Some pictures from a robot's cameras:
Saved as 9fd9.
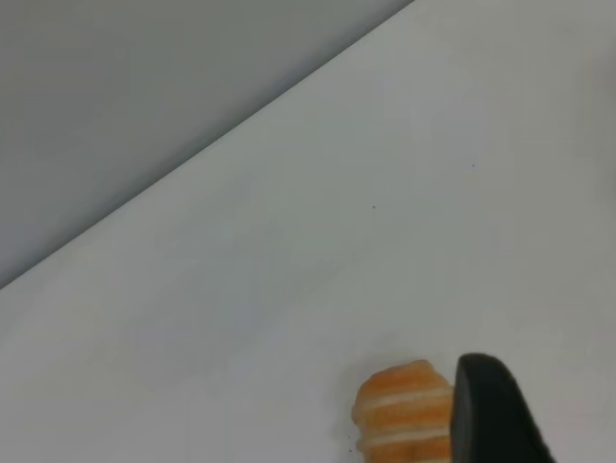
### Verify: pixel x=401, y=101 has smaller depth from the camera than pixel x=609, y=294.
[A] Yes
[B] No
B

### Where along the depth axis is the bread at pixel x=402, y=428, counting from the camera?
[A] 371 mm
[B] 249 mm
A

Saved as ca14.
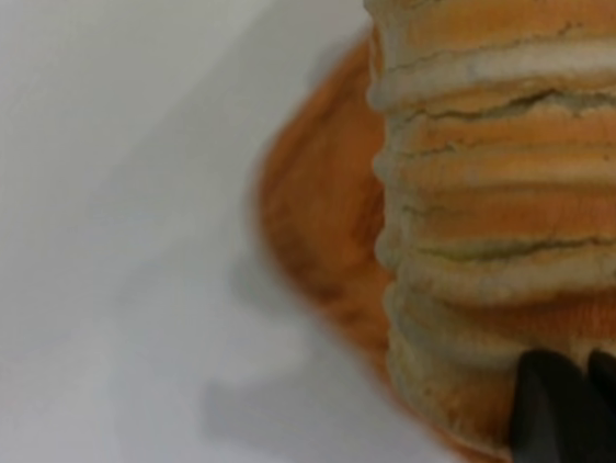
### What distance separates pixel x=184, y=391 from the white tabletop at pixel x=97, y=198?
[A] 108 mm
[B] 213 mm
A

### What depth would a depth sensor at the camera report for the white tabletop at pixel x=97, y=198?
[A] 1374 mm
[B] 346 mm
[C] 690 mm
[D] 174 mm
B

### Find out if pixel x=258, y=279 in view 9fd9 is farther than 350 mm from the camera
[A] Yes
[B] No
A

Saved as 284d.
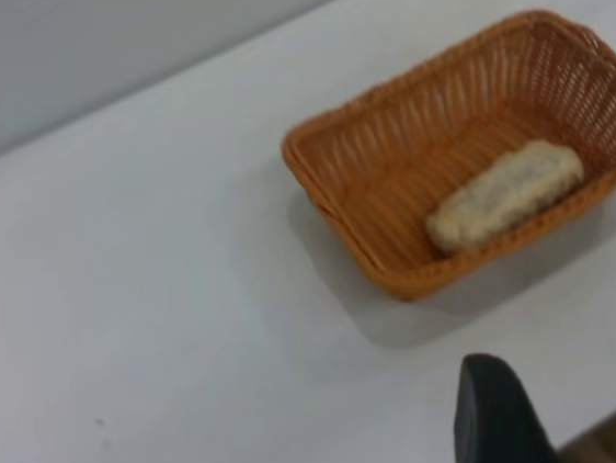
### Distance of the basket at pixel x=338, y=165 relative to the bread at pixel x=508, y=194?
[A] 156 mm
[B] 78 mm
A

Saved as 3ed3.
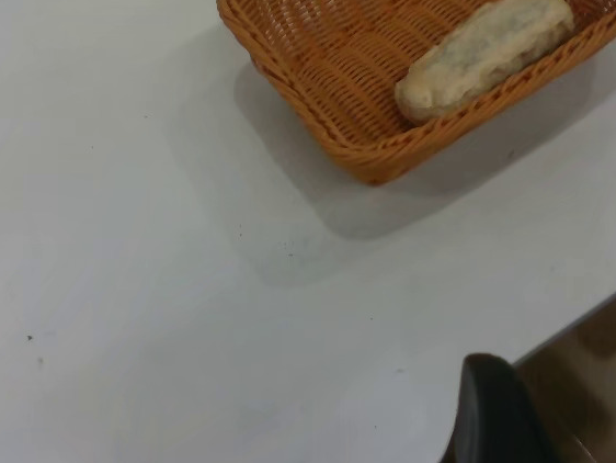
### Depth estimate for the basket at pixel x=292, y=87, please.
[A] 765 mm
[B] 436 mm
B

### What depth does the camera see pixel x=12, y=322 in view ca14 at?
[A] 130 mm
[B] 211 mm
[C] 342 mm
C

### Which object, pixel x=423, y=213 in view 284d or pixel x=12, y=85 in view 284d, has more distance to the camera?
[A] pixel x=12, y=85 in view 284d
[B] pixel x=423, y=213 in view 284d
A

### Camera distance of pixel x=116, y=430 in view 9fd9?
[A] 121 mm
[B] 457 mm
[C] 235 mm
B

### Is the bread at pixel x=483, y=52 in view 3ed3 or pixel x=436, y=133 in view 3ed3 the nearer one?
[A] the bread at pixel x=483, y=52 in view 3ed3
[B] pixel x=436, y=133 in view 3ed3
B

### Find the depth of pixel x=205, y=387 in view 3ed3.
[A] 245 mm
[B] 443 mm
B

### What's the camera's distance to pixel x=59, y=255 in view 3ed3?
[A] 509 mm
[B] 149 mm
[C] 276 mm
A

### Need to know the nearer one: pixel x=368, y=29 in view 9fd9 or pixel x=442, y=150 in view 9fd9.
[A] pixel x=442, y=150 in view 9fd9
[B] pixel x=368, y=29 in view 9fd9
A

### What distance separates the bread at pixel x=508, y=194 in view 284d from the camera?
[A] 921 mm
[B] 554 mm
B

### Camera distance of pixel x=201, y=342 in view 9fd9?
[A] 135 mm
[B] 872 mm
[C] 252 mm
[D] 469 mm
D

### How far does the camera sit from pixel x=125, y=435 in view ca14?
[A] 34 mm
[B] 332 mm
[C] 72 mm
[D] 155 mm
B

